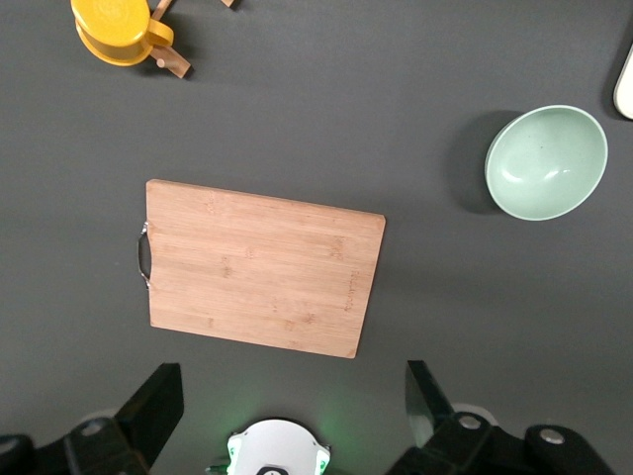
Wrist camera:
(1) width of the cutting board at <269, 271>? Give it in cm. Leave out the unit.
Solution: 32.4
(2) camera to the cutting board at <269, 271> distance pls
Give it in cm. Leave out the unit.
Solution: 55.8
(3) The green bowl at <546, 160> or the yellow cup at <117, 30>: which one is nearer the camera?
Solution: yellow cup
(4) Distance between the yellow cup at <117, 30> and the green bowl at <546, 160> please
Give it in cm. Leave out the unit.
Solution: 50.8
